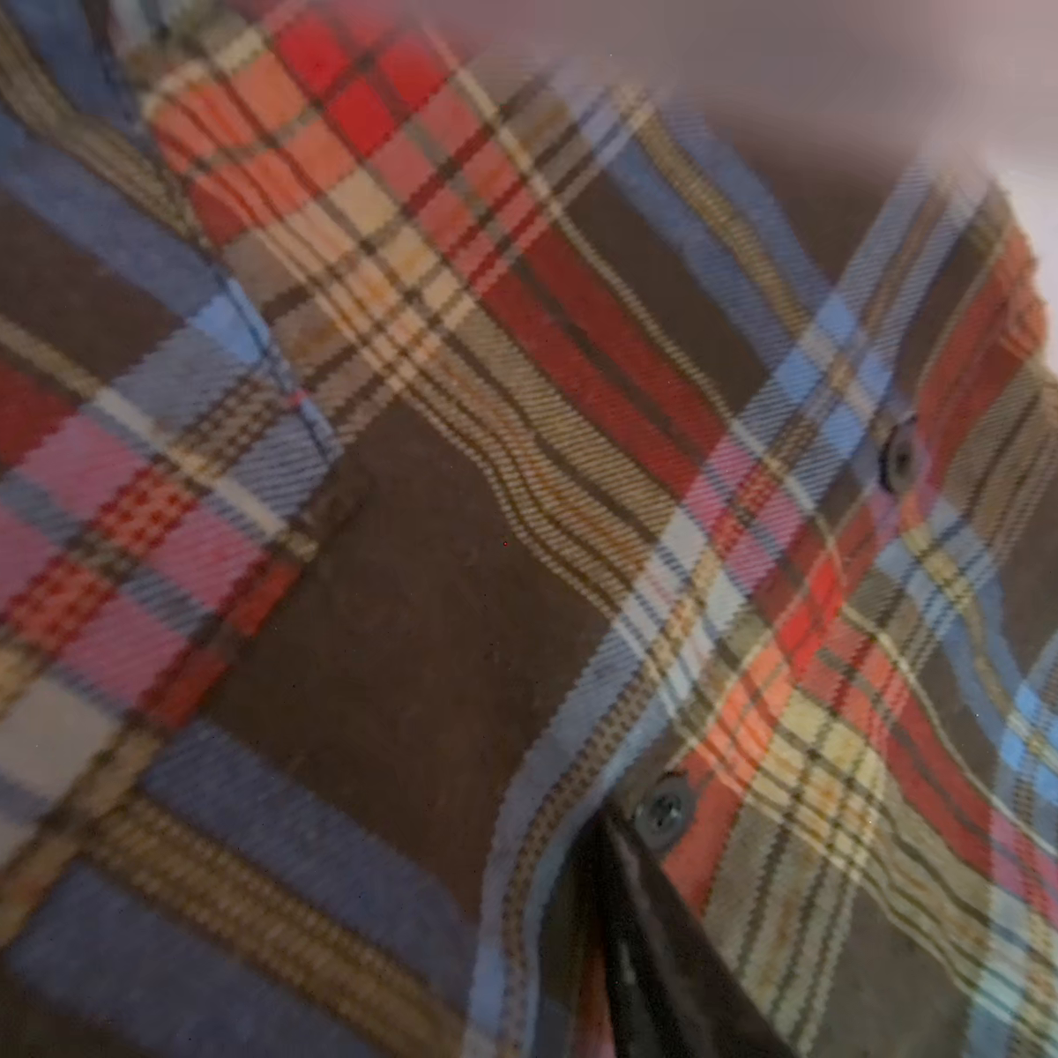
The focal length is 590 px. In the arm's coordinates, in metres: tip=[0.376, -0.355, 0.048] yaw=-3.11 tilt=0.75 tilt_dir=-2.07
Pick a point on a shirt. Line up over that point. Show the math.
Shirt: pixel (323, 446)
Going straight down, the gripper lands at: (483, 854)
Error right in the picture ~ -0.030 m
Error up in the picture ~ 0.056 m
Picture right, in the arm's axes = (cos(yaw), sin(yaw)) = (cos(-3.11), sin(-3.11)) = (-1.000, -0.032)
Picture up, in the arm's axes = (-sin(yaw), cos(yaw)) = (0.032, -1.000)
Move = error right * picture right + error up * picture up = -0.030 * (-1.000, -0.032) + 0.056 * (0.032, -1.000) = (0.032, -0.055) m
Target = tip + move = (0.376, -0.355) + (0.032, -0.055) = (0.408, -0.410) m
Length of the move = sqrt(0.032**2 + (-0.055)**2) = 0.064 m
Lined up before moving (within 0.02 m)? 0.064 >= 0.02, so no
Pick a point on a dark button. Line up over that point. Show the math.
Dark button: pixel (898, 468)
Going straight down, the gripper lands at: (483, 854)
Error right in the picture ~ 0.091 m
Error up in the picture ~ 0.065 m
Picture right, in the arm's axes = (cos(yaw), sin(yaw)) = (cos(-3.11), sin(-3.11)) = (-1.000, -0.032)
Picture up, in the arm's axes = (-sin(yaw), cos(yaw)) = (0.032, -1.000)
Move = error right * picture right + error up * picture up = 0.091 * (-1.000, -0.032) + 0.065 * (0.032, -1.000) = (-0.089, -0.068) m
Target = tip + move = (0.376, -0.355) + (-0.089, -0.068) = (0.287, -0.423) m
Length of the move = sqrt((-0.089)**2 + (-0.068)**2) = 0.112 m
Lined up before moving (within 0.02 m)? 0.112 >= 0.02, so no
